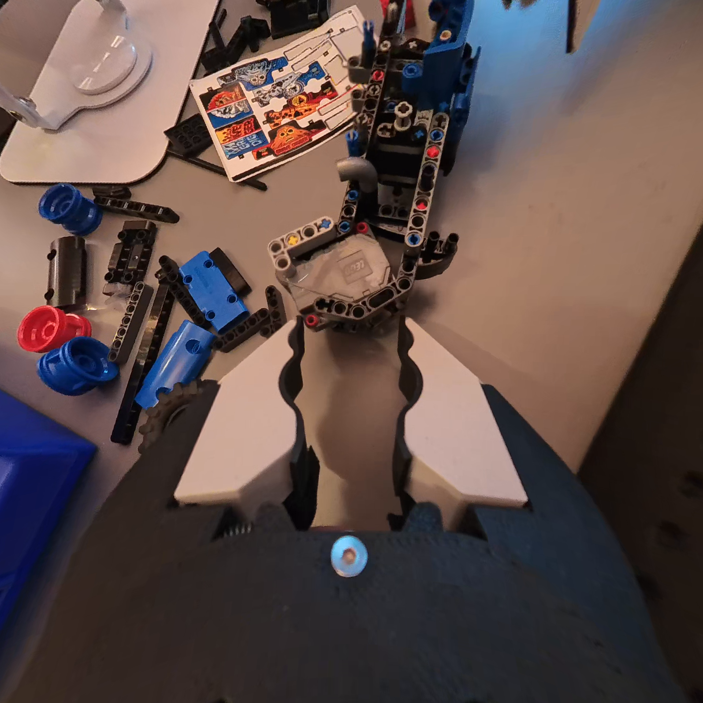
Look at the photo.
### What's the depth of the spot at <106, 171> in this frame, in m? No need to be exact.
About 0.23 meters.

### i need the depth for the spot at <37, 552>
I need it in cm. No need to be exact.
About 16 centimeters.

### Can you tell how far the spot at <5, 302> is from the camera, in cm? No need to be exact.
About 22 centimeters.

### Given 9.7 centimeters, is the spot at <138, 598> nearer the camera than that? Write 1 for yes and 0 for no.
1

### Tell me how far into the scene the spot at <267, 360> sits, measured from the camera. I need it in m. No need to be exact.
About 0.10 meters.

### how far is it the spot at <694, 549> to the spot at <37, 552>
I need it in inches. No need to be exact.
About 12 inches.

